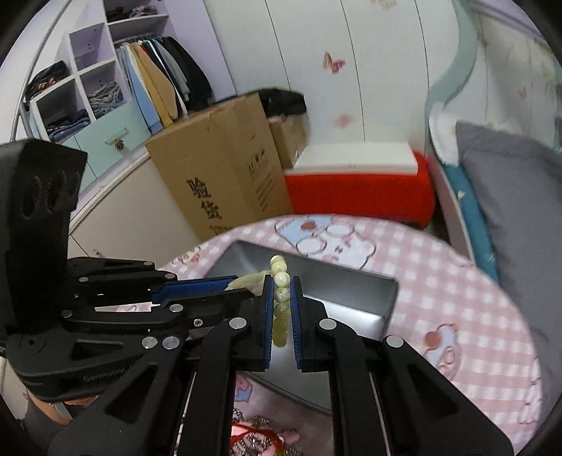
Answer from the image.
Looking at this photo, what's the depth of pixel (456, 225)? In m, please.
0.597 m
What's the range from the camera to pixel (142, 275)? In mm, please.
114 mm
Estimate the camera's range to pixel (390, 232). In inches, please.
8.9 in
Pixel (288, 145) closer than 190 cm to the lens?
yep
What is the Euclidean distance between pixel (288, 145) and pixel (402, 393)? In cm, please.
107.8 cm
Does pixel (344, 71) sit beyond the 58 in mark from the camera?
nope
